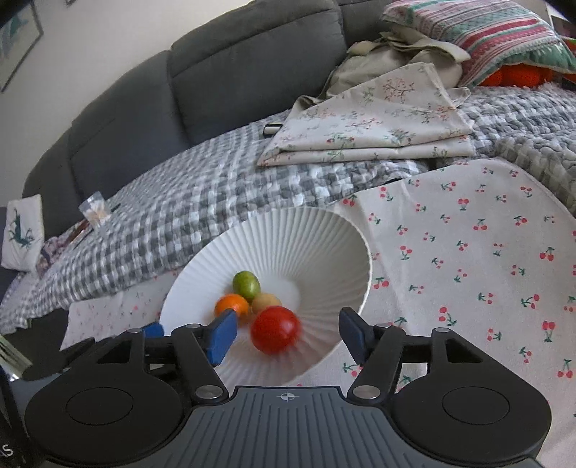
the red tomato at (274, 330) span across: 4 centimetres.
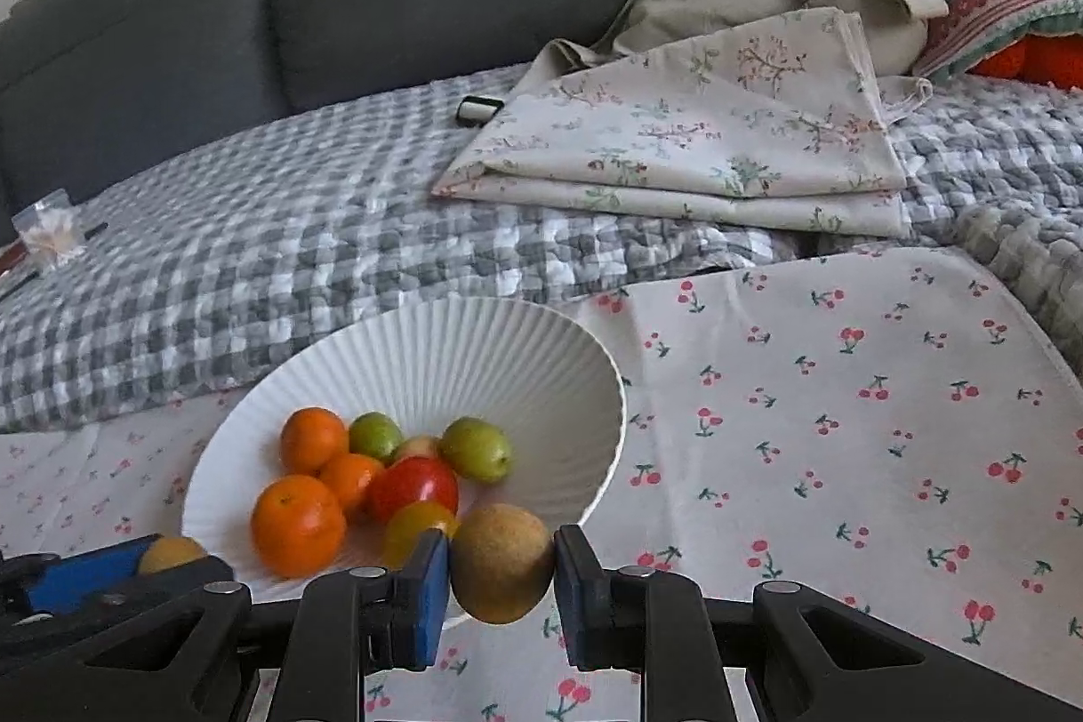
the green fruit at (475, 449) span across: 3 centimetres.
